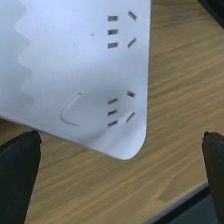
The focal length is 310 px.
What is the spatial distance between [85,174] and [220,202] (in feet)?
0.351

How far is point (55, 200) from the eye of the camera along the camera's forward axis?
204 mm

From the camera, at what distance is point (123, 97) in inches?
6.33

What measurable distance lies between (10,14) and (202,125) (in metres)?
0.200

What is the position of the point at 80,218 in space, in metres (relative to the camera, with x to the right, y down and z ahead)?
(-0.022, 0.074, 0.221)

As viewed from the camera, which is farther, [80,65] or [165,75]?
[165,75]

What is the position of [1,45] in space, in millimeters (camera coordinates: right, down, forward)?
(-39, -23, 111)

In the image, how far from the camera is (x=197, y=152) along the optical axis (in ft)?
0.903

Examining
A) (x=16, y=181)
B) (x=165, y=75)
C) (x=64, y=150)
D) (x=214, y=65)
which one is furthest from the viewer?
(x=214, y=65)

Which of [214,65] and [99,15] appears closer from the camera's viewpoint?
[99,15]

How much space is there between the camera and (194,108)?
0.253 metres

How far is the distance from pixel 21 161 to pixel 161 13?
0.132m

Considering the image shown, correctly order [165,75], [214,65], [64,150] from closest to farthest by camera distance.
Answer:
[64,150] < [165,75] < [214,65]

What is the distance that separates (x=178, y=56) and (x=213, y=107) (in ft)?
0.226

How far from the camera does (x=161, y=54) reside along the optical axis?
21.5 cm

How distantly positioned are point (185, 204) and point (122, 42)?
19.3 centimetres

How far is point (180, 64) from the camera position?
22.9cm

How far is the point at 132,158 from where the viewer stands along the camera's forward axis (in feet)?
0.761

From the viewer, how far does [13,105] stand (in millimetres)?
120

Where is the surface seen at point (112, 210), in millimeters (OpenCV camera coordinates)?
(1, 74, 237)

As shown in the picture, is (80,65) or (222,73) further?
(222,73)

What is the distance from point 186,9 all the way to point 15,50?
14.3 cm

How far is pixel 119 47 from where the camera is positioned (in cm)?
15.0
